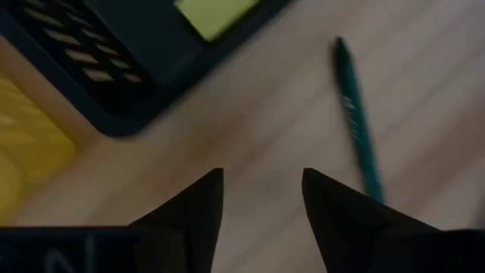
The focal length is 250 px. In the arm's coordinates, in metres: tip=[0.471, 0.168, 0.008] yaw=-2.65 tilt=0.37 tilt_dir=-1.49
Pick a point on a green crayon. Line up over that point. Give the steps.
Green crayon: at (356, 120)
Spot straight below the gripper: (261, 177)
Error right in the picture ≈ 0.049 m
Error up in the picture ≈ 0.027 m
Picture right, in the arm's axes = (cos(yaw), sin(yaw)) = (cos(-2.65), sin(-2.65)) = (-0.882, -0.472)
Picture up, in the arm's axes = (-sin(yaw), cos(yaw)) = (0.472, -0.882)
Move = error right × picture right + error up × picture up = 0.049 × (-0.882, -0.472) + 0.027 × (0.472, -0.882) = (-0.030, -0.047) m
Target = tip + move = (0.471, 0.168) + (-0.030, -0.047) = (0.441, 0.121) m
Length of the move = √((-0.030)² + (-0.047)²) = 0.056 m
Already lined up (within 0.02 m)? 0.056 ≥ 0.02, so no
